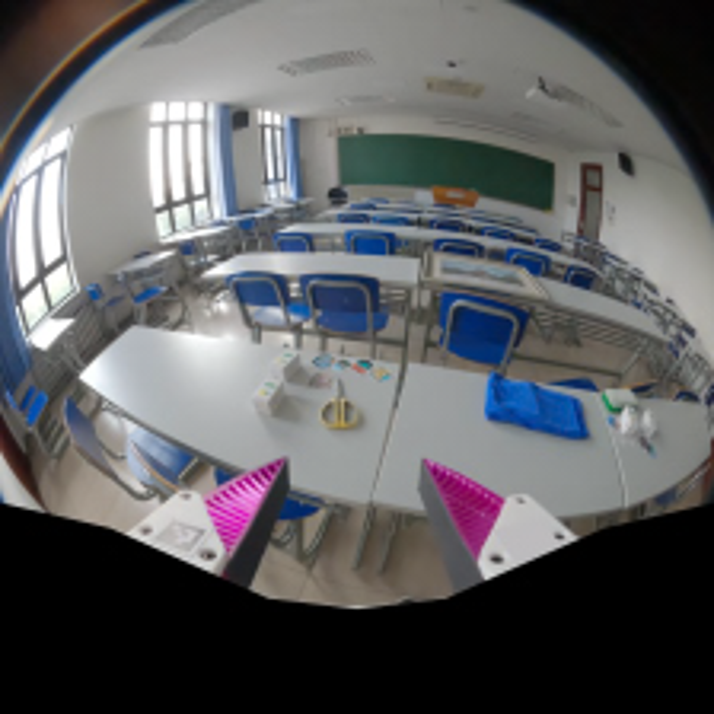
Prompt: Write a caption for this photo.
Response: A gripper faces a classroom table holding scissors, small white boxes and a folded blue cloth.

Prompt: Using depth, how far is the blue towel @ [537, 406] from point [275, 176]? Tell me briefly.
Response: Straight line: 23.4 ft.

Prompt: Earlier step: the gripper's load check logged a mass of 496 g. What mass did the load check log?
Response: 496 g

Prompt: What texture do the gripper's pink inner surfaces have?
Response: They are covered in raised parallel ridges.

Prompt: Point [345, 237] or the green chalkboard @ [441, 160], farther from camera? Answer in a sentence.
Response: The green chalkboard @ [441, 160] is farther.

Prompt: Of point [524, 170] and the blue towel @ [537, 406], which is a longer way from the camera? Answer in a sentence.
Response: My answer is point [524, 170].

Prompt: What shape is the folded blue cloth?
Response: roughly rectangular

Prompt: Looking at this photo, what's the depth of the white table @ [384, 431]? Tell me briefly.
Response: Depth: 1.8 ft.

